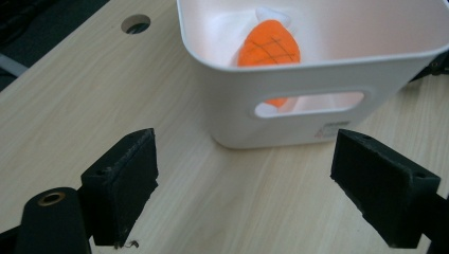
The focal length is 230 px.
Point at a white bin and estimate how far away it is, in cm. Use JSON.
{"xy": [370, 41], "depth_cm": 23.9}
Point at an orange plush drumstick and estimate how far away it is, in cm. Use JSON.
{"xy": [270, 48], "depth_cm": 26.4}
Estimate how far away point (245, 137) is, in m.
0.234
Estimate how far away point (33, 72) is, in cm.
34.2
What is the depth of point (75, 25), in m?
1.410
